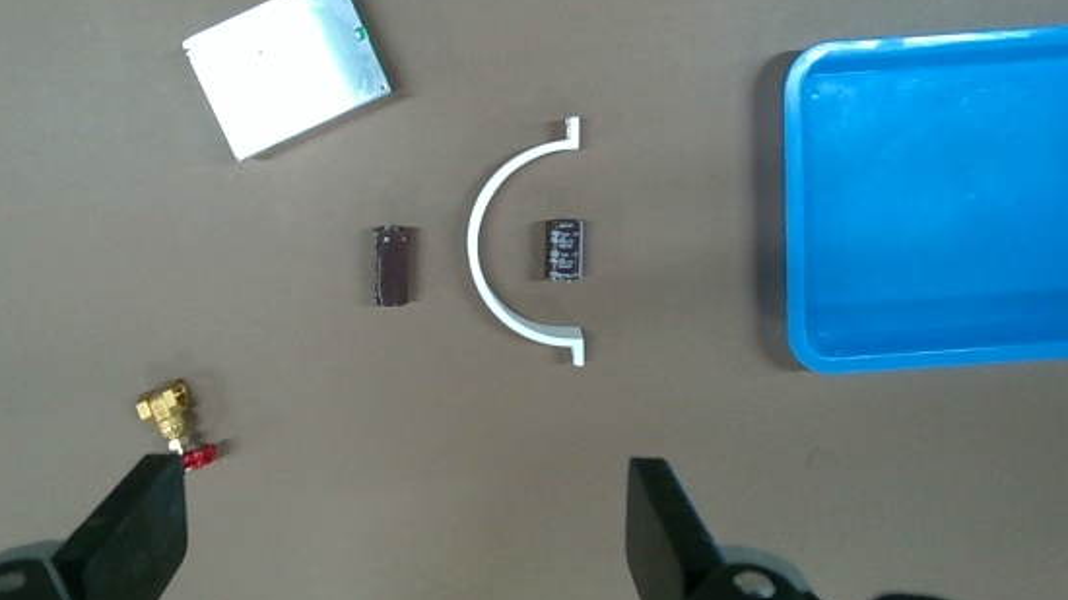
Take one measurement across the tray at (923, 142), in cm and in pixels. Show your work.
Physical size ≈ 26.0 cm
Edge pixels: (925, 38), (930, 366)
Size in pixels = √((930 - 925)² + (366 - 38)²) = 328 px
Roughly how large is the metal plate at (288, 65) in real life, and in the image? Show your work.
Physical size ≈ 13.0 cm
Edge pixels: (210, 101), (366, 30)
Size in pixels = √((366 - 210)² + (101 - 30)²) = 171 px
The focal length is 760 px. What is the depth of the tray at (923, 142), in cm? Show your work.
Depth = focal length × physical size / size in pixels = 760 × 26.0 / 328 = 60.2 cm
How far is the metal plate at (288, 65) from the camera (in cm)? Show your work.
Depth = focal length × physical size / size in pixels = 760 × 13.0 / 171 = 57.8 cm
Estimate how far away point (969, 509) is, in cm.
65.0
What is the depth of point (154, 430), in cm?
64.1
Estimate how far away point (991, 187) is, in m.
0.614
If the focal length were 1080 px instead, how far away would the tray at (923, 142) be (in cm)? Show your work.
Depth = focal length × physical size / size in pixels = 1080 × 26.0 / 328 = 85.6 cm
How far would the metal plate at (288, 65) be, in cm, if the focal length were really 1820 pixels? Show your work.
Depth = focal length × physical size / size in pixels = 1820 × 13.0 / 171 = 138.4 cm
